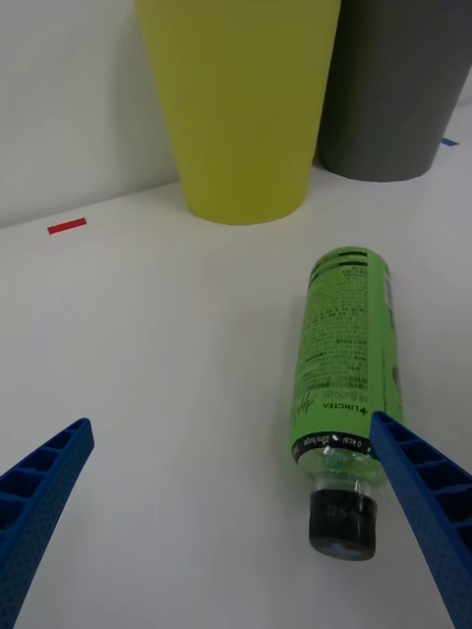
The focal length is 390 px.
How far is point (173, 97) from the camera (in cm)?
36.9
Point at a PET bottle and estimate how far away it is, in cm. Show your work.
Pixel: (347, 363)
Opposite edges: (293, 396), (402, 409)
Size in pixels = √((402 − 293)² + (409 − 396)²) = 110 px
Physical size ≈ 5.9 cm
Distance from the camera = focal length × physical size ÷ size in pixels = 390 × 5.9 ÷ 110 = 20.9 cm
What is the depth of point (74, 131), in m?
0.464
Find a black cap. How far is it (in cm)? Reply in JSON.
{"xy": [343, 518], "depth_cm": 17.5}
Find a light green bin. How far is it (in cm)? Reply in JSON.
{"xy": [242, 98], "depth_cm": 34.7}
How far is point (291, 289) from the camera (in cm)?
35.8
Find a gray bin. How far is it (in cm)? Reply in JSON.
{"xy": [392, 88], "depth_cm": 43.0}
